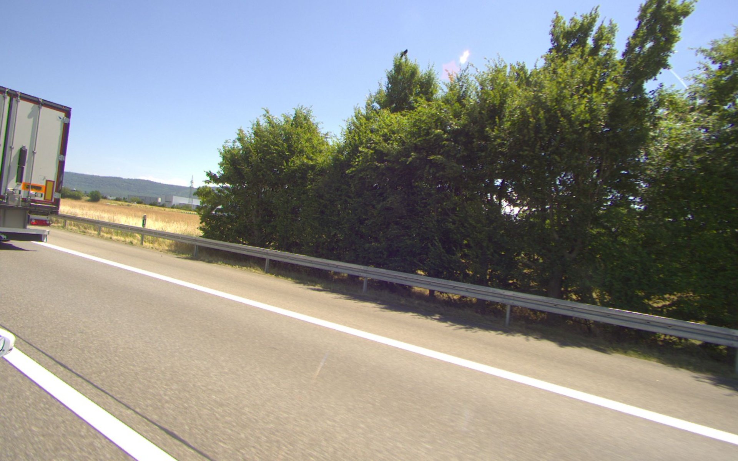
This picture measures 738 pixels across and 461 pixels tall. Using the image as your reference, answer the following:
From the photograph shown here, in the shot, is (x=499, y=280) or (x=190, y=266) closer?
(x=499, y=280)

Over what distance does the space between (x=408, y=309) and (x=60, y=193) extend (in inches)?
376

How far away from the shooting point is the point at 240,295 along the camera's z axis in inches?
320

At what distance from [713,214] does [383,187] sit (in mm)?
8748

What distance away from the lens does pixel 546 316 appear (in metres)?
10.2

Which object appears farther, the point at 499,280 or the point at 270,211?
the point at 270,211

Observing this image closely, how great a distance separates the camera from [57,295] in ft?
19.9

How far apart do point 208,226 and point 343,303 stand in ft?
35.0

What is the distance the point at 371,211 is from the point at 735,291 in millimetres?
9514

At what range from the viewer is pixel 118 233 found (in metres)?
21.4

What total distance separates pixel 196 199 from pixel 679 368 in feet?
59.8

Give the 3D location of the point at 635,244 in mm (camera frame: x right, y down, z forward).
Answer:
(6458, 90, 9236)

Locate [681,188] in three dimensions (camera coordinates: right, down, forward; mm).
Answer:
(7268, -1174, 8861)

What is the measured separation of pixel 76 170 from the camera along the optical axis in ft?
33.7

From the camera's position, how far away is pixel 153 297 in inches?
271

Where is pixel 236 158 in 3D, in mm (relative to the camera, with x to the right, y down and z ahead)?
(-5753, -3405, 16317)

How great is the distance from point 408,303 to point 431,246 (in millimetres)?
2105

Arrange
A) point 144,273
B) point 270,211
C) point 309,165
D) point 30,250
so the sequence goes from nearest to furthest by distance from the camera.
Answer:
1. point 144,273
2. point 30,250
3. point 309,165
4. point 270,211

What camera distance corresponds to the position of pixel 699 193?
976cm

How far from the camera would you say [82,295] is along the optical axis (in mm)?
6352

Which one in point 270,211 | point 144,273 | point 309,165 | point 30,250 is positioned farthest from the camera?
point 270,211

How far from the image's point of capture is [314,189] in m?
14.6

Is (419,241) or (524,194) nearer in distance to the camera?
(524,194)
